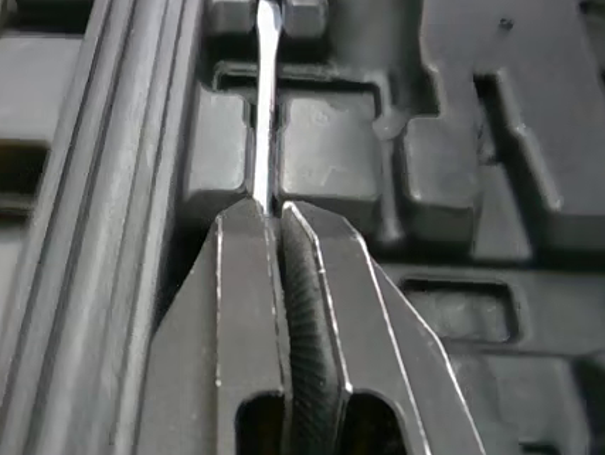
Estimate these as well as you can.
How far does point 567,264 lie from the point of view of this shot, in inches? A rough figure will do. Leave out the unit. 5
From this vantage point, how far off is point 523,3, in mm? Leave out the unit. 153
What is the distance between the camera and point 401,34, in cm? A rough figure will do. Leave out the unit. 16
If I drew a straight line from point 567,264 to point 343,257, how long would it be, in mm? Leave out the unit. 71
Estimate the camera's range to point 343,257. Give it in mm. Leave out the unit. 74
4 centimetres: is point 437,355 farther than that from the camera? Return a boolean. True
